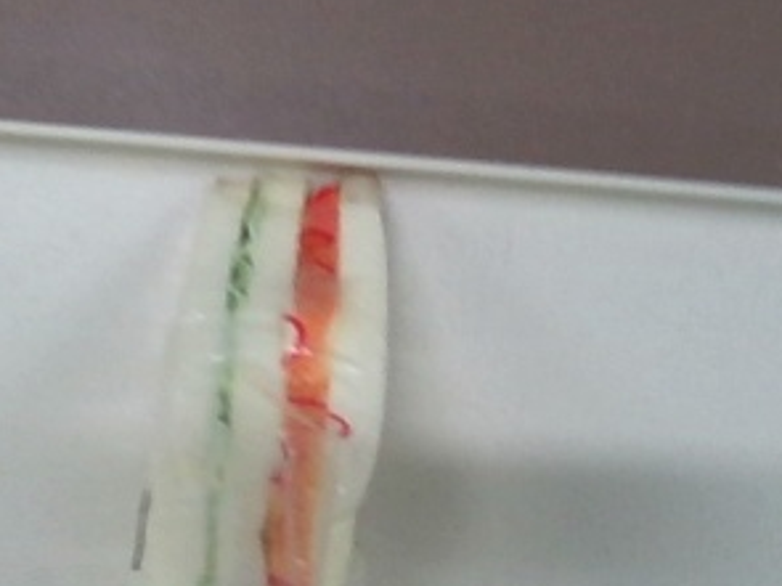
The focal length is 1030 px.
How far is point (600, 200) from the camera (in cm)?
29.0
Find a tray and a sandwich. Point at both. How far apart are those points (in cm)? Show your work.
Tray: at (717, 470), depth ≈ 29.4 cm
Sandwich: at (263, 470), depth ≈ 23.3 cm
Difference across the image ≈ 12.8 cm
Depth difference = 29.4 - 23.3 = 6.1 cm
Total distance = √(difference across the image² + depth difference²) = √(12.8² + 6.1²) = 14.2 cm
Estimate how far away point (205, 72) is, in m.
0.289
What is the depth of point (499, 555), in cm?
29.5
